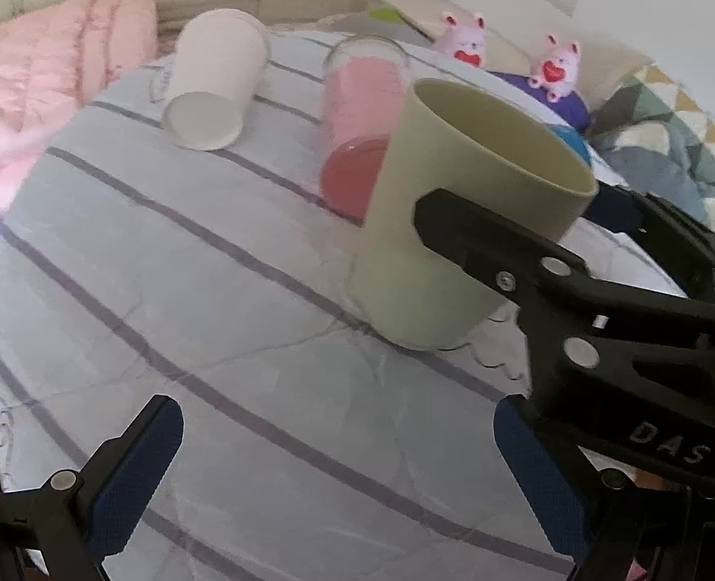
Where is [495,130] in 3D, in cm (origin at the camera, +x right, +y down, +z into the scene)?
(5.8, -6.6, 14.4)

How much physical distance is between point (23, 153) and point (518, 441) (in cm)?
79.5

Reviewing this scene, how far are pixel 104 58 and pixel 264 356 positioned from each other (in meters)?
0.93

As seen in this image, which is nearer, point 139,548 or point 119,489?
point 119,489

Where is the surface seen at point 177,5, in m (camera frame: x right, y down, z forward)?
(-0.807, -1.320, 1.267)

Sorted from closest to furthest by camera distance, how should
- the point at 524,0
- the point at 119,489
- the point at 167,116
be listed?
the point at 119,489 < the point at 167,116 < the point at 524,0

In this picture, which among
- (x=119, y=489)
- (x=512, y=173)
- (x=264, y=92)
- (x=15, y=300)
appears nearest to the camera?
(x=119, y=489)

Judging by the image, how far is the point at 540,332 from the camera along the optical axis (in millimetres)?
71

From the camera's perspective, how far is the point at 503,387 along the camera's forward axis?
0.18 meters

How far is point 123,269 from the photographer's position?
17.1 cm

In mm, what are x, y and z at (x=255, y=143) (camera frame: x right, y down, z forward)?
(-67, -98, 238)

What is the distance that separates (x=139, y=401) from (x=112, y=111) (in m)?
0.23

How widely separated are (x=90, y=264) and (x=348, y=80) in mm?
182

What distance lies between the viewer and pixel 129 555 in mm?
105

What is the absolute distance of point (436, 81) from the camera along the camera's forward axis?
12.8cm

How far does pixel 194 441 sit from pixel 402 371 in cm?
9.9

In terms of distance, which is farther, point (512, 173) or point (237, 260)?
point (237, 260)

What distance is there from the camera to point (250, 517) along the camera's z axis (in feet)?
0.42

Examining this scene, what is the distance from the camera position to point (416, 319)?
0.15 m

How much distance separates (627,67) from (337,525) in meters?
1.17

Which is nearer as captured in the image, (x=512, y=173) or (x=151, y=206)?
(x=512, y=173)

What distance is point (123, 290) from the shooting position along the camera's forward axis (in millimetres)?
166

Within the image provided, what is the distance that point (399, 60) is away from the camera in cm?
23.5
